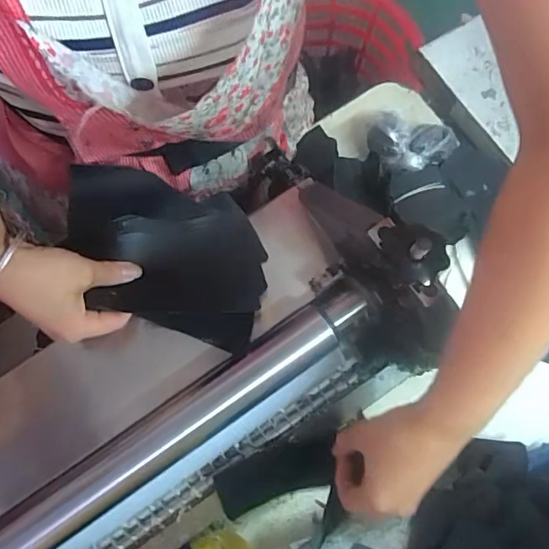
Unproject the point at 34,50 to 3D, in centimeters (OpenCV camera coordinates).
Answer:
(-12.1, -11.3, 25.5)

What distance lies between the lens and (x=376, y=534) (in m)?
0.521

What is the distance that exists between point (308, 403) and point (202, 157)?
25.2cm

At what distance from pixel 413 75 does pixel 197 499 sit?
43.16 inches

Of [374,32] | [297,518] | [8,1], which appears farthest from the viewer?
[374,32]

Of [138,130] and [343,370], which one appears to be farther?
[343,370]

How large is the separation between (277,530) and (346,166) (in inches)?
17.59

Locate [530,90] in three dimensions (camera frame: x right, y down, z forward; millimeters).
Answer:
(134, -96, 264)

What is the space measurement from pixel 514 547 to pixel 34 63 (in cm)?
58.5

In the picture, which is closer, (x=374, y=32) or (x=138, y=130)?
(x=138, y=130)

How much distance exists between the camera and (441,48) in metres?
0.706

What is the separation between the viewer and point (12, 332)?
2.055 feet

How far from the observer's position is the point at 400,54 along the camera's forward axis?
4.013ft

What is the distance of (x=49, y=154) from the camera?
1.496 ft

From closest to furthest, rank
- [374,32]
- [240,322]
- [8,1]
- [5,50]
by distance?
[8,1]
[5,50]
[240,322]
[374,32]

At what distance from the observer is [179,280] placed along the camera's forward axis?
17.71 inches

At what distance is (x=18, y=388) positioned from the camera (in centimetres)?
57.0

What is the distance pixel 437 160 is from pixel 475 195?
0.064 meters

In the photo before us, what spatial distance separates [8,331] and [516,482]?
2.004 feet

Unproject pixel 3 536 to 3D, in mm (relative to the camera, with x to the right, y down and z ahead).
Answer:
(-206, 200, 385)

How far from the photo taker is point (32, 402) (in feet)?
1.898

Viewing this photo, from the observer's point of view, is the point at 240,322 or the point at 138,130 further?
the point at 240,322

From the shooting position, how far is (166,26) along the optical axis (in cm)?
26.6
